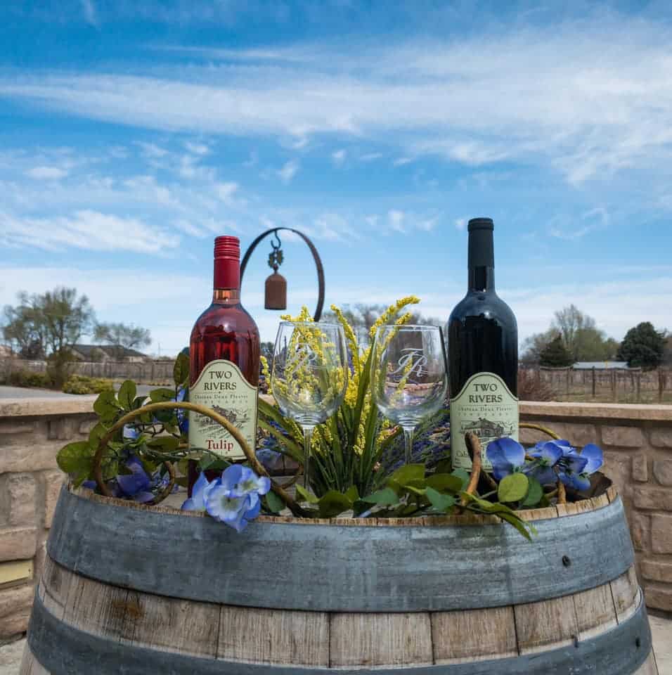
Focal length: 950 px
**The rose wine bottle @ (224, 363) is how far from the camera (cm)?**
104.6cm.

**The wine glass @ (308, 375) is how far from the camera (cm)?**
105.1cm.

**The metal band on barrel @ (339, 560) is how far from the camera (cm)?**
86.6cm.

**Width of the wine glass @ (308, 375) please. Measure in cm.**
Something like 8.4cm.

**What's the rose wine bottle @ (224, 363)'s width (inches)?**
About 3.1in, judging by the image.

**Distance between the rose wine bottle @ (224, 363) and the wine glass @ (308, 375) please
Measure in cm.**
9.4cm

